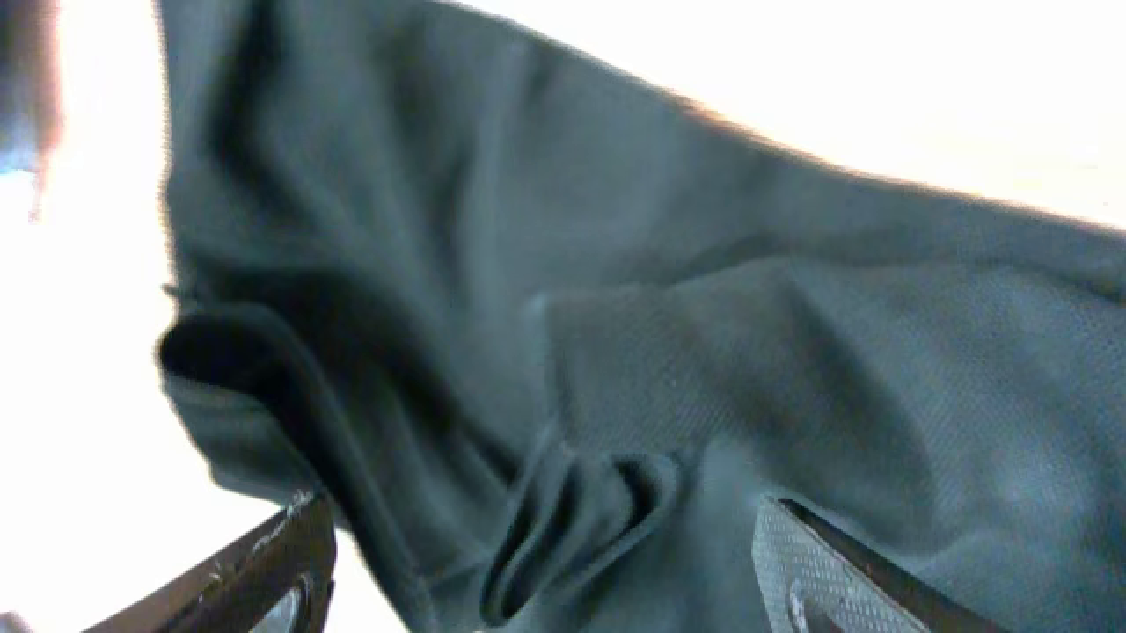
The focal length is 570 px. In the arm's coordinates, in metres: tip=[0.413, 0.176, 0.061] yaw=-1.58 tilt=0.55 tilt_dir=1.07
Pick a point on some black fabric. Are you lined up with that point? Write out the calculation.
Black fabric: at (716, 377)
Spot straight below the gripper: (640, 442)
Error right in the image: about 0.014 m
Error up in the image: about 0.015 m
Image right, in the arm's axes = (cos(yaw), sin(yaw)) = (cos(-1.58), sin(-1.58)) = (-0.009, -1.000)
Image up, in the arm's axes = (-sin(yaw), cos(yaw)) = (1.000, -0.009)
Move = error right * image right + error up * image up = 0.014 * (-0.009, -1.000) + 0.015 * (1.000, -0.009) = (0.015, -0.014) m
New position = tip + move = (0.413, 0.176) + (0.015, -0.014) = (0.428, 0.162) m
Distance to move = sqrt(0.015^2 + (-0.014)^2) = 0.021 m
Lined up (within 0.02 m)? 0.021 >= 0.02, so no
